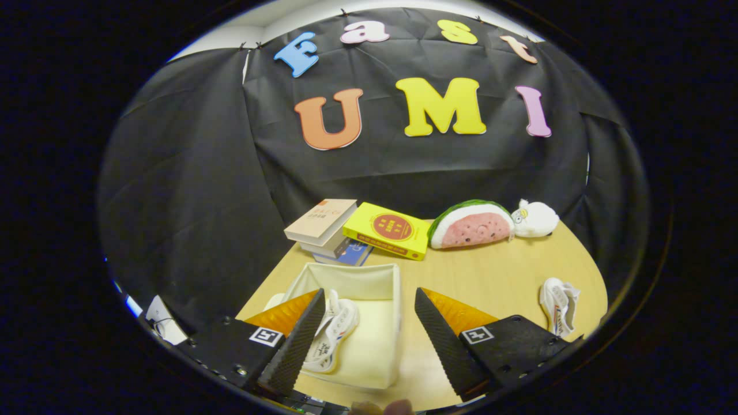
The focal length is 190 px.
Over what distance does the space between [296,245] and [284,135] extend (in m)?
0.60

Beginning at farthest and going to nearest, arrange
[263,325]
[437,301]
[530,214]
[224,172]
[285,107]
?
[285,107] → [224,172] → [530,214] → [437,301] → [263,325]

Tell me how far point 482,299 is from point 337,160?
0.81 m

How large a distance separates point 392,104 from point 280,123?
54.8 centimetres

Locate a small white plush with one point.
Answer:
[536, 218]

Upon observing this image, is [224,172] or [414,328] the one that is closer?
[414,328]

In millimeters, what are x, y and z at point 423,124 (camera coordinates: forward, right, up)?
(667, 201, 405)

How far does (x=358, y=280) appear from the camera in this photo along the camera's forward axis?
1.175 ft

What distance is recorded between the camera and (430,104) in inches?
24.19

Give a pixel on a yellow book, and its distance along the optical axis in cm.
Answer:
(389, 230), 57.4 cm

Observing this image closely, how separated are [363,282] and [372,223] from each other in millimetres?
266

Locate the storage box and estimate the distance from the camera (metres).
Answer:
(369, 276), 0.348 metres

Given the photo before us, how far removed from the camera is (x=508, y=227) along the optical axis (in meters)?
0.49

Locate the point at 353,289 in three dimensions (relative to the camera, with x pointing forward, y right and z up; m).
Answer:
(0.376, -0.047, -0.198)

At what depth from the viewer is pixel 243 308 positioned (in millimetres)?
373

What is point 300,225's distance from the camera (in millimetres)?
615

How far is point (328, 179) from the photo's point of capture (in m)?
0.84

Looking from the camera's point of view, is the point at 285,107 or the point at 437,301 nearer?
the point at 437,301

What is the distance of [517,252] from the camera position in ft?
1.50

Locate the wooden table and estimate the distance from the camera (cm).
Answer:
[490,276], 41.0 cm

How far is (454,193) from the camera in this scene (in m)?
0.77
